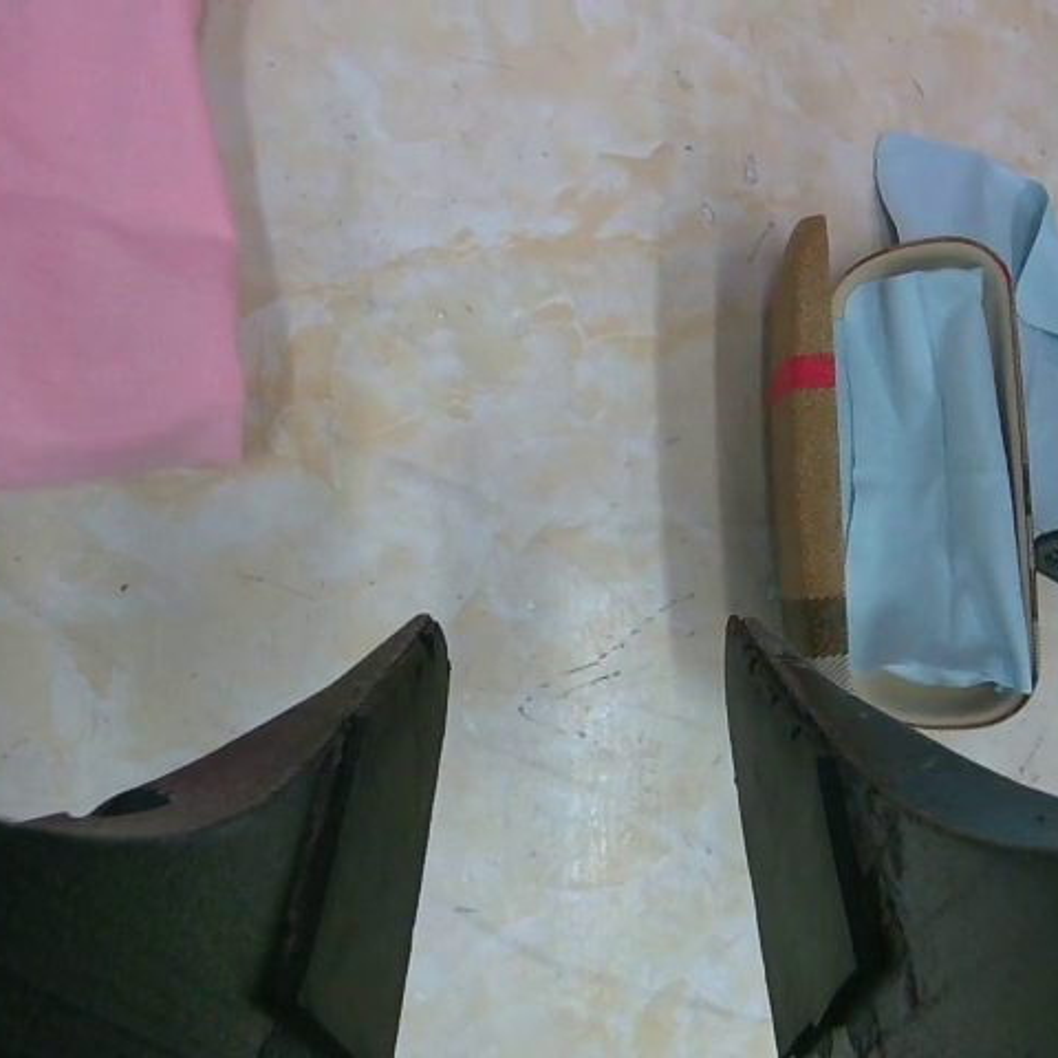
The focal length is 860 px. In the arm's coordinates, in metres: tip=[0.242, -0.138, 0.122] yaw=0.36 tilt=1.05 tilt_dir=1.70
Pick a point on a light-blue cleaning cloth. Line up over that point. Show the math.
Light-blue cleaning cloth: at (935, 611)
Where the gripper would land: (454, 645)
Error right in the picture ≈ 0.149 m
Error up in the picture ≈ 0.009 m
Picture right, in the arm's axes = (cos(yaw), sin(yaw)) = (cos(0.36), sin(0.36)) = (0.936, 0.352)
Picture up, in the arm's axes = (-sin(yaw), cos(yaw)) = (-0.352, 0.936)
Move = error right * picture right + error up * picture up = 0.149 * (0.936, 0.352) + 0.009 * (-0.352, 0.936) = (0.136, 0.061) m
Goal = tip + move = (0.242, -0.138) + (0.136, 0.061) = (0.378, -0.077) m
Distance to move = sqrt(0.136^2 + 0.061^2) = 0.149 m
Lined up before the move (within 0.02 m)? 0.149 >= 0.02, so no
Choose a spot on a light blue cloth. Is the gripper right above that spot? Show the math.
Light blue cloth: at (940, 188)
Where the gripper would land: (454, 645)
Error right in the picture ≈ 0.185 m
Error up in the picture ≈ 0.174 m
Picture right, in the arm's axes = (cos(yaw), sin(yaw)) = (cos(0.36), sin(0.36)) = (0.936, 0.352)
Picture up, in the arm's axes = (-sin(yaw), cos(yaw)) = (-0.352, 0.936)
Move = error right * picture right + error up * picture up = 0.185 * (0.936, 0.352) + 0.174 * (-0.352, 0.936) = (0.112, 0.228) m
Goal = tip + move = (0.242, -0.138) + (0.112, 0.228) = (0.354, 0.090) m
Distance to move = sqrt(0.112^2 + 0.228^2) = 0.254 m
Lined up (within 0.02 m)? 0.254 >= 0.02, so no
